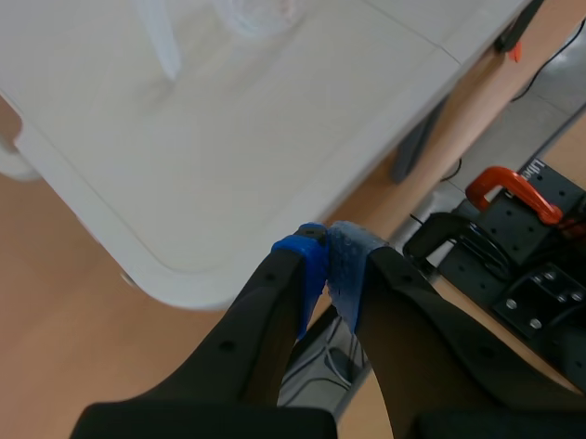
1. camera distance: the orange clamp @ x=509, y=187 less than the spot at x=389, y=117? Reply YES or NO.
NO.
2. camera distance: the spot at x=431, y=160 less than the spot at x=204, y=93? Reply YES or NO.
NO.
3. camera distance: the spot at x=482, y=158 less than the spot at x=266, y=126? Reply YES or NO.
NO.
4. camera distance: the spot at x=312, y=18 less than the spot at x=518, y=159? Reply YES or NO.
YES.
